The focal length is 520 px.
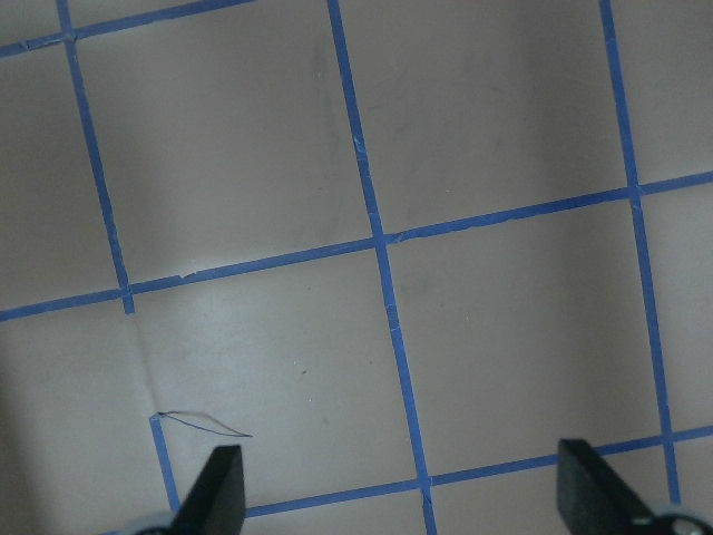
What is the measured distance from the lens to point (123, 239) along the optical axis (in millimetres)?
488

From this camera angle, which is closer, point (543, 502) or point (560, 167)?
point (560, 167)

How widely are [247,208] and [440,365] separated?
0.768 ft

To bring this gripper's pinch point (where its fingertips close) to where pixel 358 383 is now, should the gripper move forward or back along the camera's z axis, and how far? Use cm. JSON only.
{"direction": "forward", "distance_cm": 33.8}

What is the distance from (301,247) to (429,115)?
16.9 centimetres

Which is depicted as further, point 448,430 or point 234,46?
point 448,430

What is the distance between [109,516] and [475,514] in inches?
14.33

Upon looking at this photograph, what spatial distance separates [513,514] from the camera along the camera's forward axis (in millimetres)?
509

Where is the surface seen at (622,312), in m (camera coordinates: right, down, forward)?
(0.247, 0.042, 0.487)

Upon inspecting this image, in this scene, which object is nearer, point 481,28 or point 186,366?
point 481,28

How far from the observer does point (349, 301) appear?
0.49m

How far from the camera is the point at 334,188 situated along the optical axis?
0.48 metres

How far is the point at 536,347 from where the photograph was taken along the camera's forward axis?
1.612 ft

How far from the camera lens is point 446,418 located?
50.0 centimetres

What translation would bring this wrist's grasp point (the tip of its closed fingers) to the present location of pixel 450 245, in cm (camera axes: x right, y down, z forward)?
(7.4, -7.8, 32.3)

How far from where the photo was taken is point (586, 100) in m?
0.47

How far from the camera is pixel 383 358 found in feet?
1.62

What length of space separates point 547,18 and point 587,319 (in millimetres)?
276

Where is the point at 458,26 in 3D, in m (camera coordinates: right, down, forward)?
(0.089, -0.216, 0.463)

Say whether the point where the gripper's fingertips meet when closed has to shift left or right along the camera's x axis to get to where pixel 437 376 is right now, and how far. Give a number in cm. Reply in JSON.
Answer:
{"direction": "right", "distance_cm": 6.3}

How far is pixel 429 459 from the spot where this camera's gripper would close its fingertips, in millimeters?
372

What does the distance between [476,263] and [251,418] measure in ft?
0.86

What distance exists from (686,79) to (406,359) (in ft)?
1.18

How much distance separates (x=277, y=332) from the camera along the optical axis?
495 mm

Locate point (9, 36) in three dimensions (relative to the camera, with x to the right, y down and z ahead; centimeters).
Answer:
(-32.0, -21.2, 47.0)
